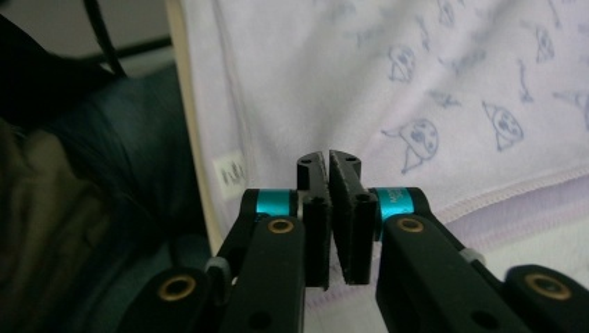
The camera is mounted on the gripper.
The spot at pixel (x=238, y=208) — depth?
160 millimeters
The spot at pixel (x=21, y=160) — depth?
253 millimeters
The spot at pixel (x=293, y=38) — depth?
227 millimeters
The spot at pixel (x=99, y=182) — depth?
294 millimeters
